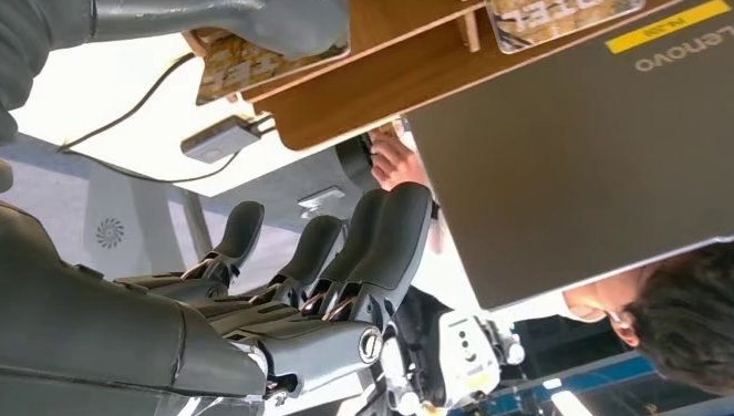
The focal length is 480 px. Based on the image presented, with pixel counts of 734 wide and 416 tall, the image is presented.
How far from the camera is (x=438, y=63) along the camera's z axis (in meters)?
0.21

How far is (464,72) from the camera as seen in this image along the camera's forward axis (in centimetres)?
21.0

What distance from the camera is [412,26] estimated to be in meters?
0.19

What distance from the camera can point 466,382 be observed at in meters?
1.94

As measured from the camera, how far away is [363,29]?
19.3cm

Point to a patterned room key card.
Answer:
(240,61)

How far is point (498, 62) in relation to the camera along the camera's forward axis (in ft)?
0.68

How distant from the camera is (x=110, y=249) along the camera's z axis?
1352 millimetres
